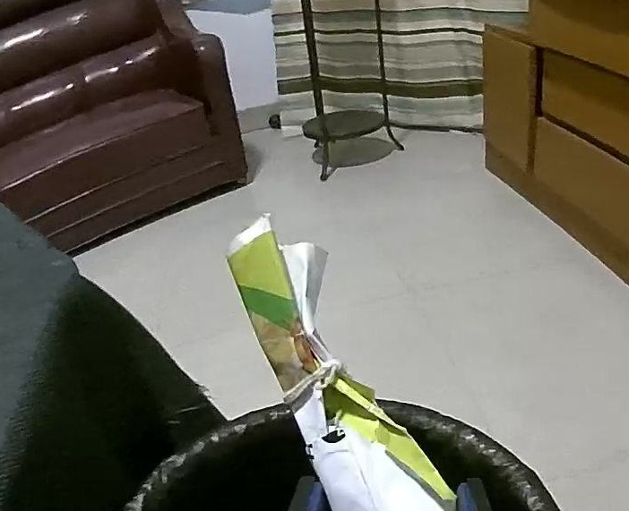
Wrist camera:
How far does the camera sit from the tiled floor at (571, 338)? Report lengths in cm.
97.4 cm
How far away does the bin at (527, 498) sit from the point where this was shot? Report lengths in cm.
23.3 cm
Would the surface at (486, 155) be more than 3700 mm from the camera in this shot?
no
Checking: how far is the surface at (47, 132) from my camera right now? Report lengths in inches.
69.9 in
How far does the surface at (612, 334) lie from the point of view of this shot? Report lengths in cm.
96.0 cm
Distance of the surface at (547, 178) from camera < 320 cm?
yes
